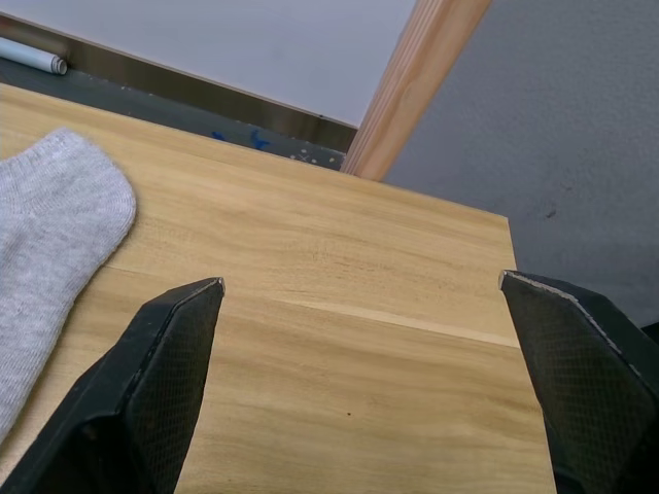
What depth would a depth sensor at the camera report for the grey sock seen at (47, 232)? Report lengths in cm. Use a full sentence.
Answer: From the lens, the grey sock seen at (47, 232) is about 17 cm away.
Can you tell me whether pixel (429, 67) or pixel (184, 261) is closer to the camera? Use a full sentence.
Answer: In this photo, of pixel (429, 67) and pixel (184, 261), the one closer to the camera is pixel (184, 261).
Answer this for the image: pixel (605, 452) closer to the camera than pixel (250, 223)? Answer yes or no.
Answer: yes
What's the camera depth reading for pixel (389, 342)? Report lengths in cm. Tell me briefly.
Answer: Along the camera's viewing axis, pixel (389, 342) is 18 cm out.
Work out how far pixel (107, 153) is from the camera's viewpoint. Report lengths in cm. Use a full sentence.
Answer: Seen from the camera, pixel (107, 153) lies at a depth of 20 cm.
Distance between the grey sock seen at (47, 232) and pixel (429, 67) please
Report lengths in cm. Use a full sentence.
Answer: The real-world distance between the grey sock seen at (47, 232) and pixel (429, 67) is approximately 21 cm.
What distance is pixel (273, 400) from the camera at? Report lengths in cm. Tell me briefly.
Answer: Along the camera's viewing axis, pixel (273, 400) is 15 cm out.
